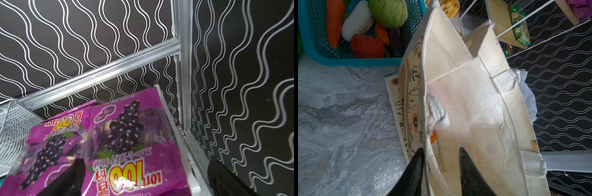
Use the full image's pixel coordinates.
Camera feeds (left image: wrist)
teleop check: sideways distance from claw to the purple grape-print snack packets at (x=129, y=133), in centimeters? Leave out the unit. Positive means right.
-2.2

